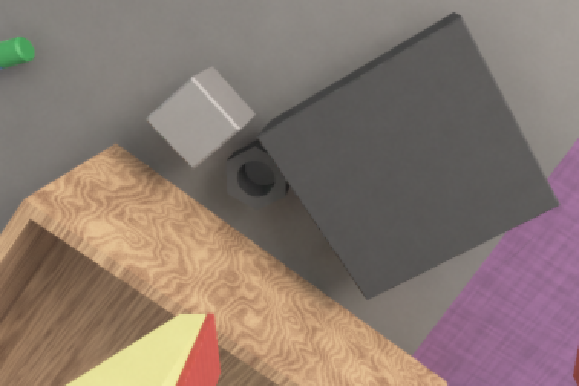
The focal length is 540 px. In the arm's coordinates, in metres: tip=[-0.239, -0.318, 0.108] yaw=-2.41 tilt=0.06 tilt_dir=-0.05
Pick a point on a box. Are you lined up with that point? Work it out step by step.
Box: pixel (409, 158)
Spot straight below the gripper: (393, 188)
Offset right in the picture ~ 0.006 m
Offset up in the picture ~ 0.013 m
Picture right, in the arm's axes = (cos(yaw), sin(yaw)) = (cos(-2.41), sin(-2.41)) = (-0.744, -0.668)
Picture up, in the arm's axes = (-sin(yaw), cos(yaw)) = (0.668, -0.744)
Move = offset right * picture right + offset up * picture up = 0.006 * (-0.744, -0.668) + 0.013 * (0.668, -0.744) = (0.004, -0.014) m
Goal = tip + move = (-0.239, -0.318) + (0.004, -0.014) = (-0.235, -0.332) m
Distance to move = sqrt(0.004**2 + (-0.014)**2) = 0.015 m
Lined up (within 0.02 m)? 0.015 < 0.02, so yes
